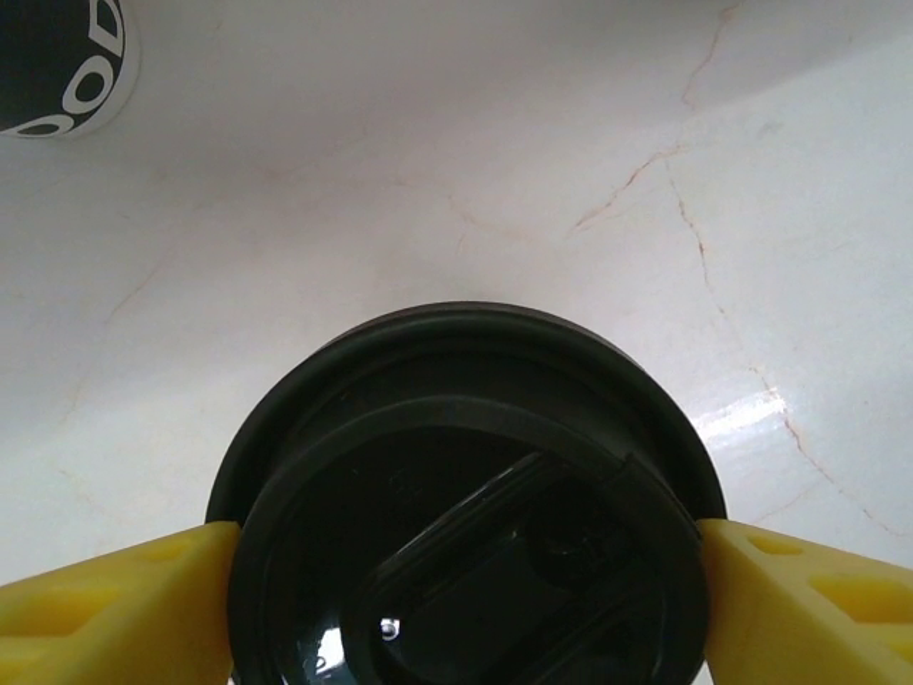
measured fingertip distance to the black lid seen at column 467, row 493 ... 2 centimeters.
